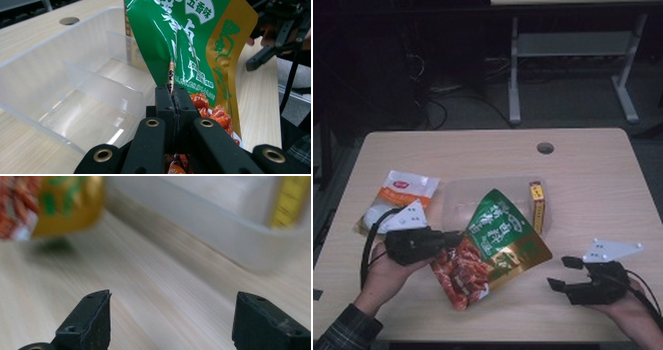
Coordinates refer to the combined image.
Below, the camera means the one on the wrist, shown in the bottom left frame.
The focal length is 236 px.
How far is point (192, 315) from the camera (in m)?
0.17
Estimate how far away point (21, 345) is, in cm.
17.9
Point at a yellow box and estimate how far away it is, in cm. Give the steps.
Location: (294, 189)
Edges: (277, 187), (306, 196)
Apparent span = √((306 - 277)² + (196 - 187)²) = 30 px
Actual span ≈ 1.9 cm
Distance from the camera = focal length · actual span / apparent span = 236 · 1.9 / 30 = 14.9 cm
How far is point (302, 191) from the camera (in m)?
0.14
